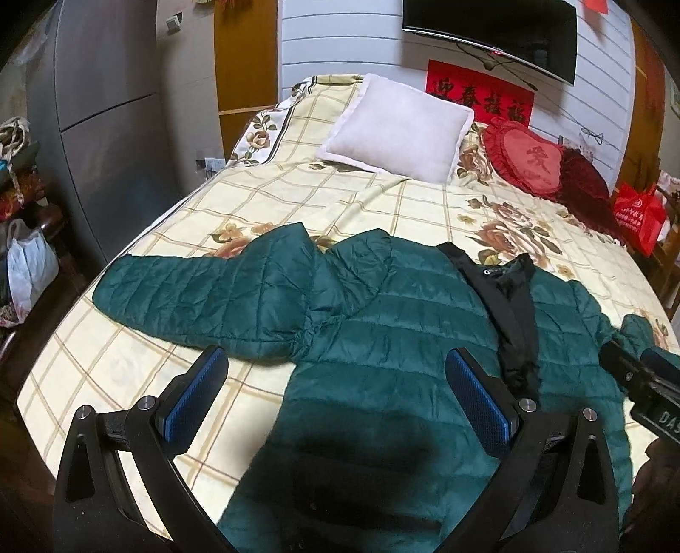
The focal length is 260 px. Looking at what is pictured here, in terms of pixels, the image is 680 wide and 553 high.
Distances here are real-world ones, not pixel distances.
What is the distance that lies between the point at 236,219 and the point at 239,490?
1.457 ft

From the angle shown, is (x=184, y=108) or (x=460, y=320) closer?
(x=460, y=320)

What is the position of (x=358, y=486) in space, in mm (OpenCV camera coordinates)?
(17, 157, 152)

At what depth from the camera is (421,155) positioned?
0.654 m

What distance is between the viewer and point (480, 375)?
0.083m

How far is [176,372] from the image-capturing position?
24.4cm

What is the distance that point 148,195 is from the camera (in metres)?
0.999

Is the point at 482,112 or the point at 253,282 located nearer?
the point at 253,282

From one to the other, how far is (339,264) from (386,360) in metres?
0.151

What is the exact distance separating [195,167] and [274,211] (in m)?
1.213

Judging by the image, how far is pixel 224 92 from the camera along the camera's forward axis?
949 millimetres

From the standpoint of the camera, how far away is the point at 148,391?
0.220m

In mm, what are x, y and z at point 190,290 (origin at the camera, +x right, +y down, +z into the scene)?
(-189, 15, 302)

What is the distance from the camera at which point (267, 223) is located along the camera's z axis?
0.466 metres

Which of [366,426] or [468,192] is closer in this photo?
[366,426]

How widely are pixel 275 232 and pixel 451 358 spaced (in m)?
0.262

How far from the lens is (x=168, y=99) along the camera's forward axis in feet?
3.261
